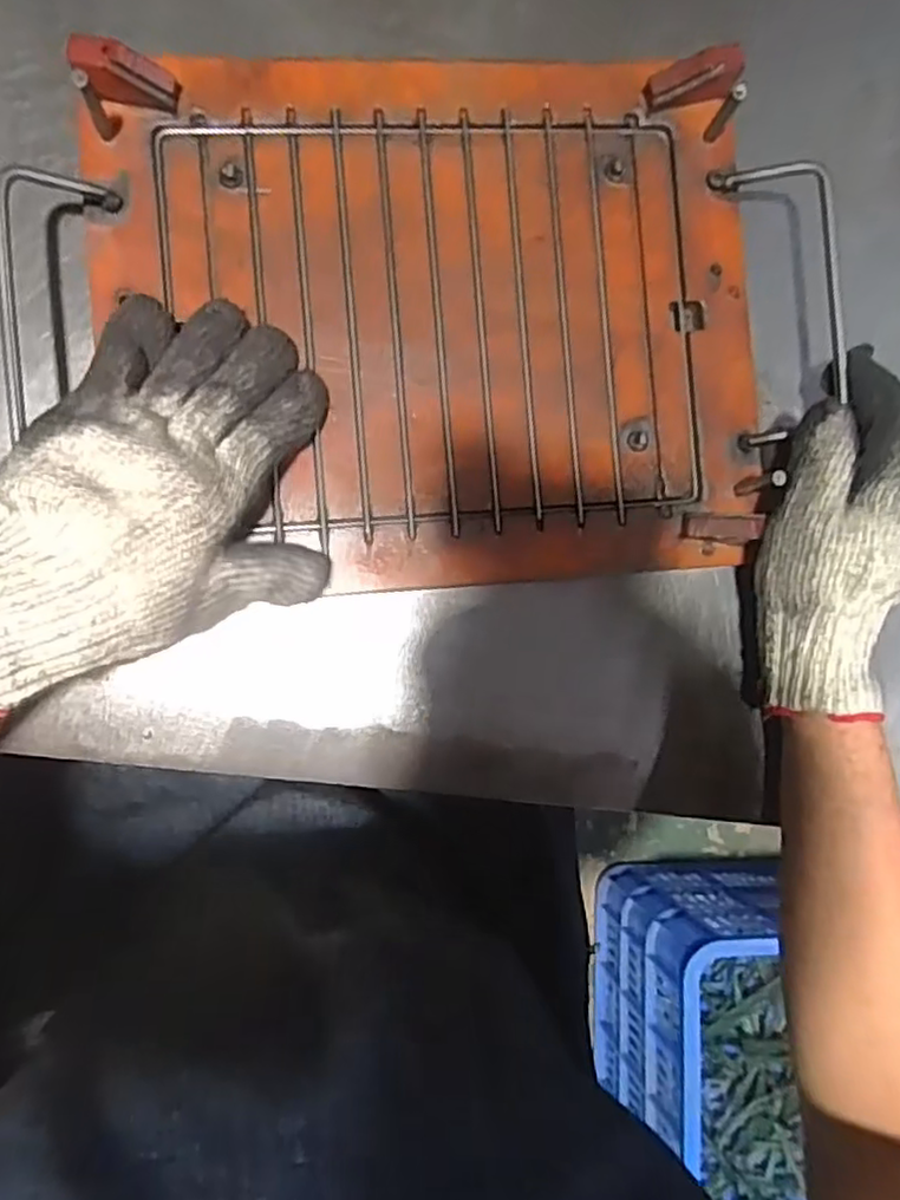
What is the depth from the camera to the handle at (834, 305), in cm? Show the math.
Edges: (750, 168), (786, 439)
Physical span across the line of sight ≈ 12.9 cm
Apparent span = √((786 - 750)² + (439 - 168)²) = 273 px
Focal length ≈ 770 px
Depth = focal length × physical span / apparent span = 770 × 12.9 / 273 = 36.4 cm
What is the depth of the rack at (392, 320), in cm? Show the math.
Edges: (160, 296), (686, 296)
Physical span across the line of sight ≈ 24.7 cm
Apparent span = 686 - 160 = 526 px
Depth = focal length × physical span / apparent span = 770 × 24.7 / 526 = 36.2 cm
